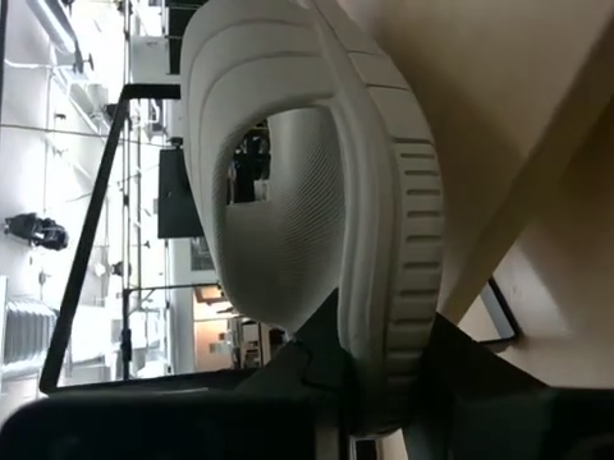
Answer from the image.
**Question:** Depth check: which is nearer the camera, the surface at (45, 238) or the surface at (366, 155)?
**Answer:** The surface at (366, 155).

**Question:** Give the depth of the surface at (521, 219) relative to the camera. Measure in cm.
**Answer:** ~10 cm.

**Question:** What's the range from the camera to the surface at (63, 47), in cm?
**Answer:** ~419 cm.

